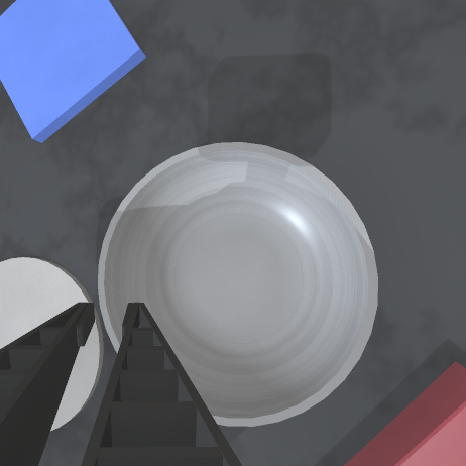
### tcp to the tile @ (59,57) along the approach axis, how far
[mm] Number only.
110

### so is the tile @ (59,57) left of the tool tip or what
Yes

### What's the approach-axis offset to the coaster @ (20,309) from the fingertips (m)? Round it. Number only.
0.08

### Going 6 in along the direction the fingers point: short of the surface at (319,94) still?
No

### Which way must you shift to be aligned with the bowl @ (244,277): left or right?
right

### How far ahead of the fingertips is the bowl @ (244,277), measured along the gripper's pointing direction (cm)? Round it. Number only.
5

